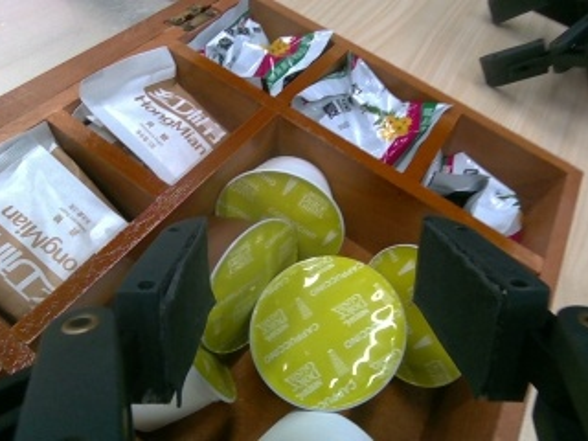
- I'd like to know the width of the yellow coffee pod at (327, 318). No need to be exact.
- ~5 cm
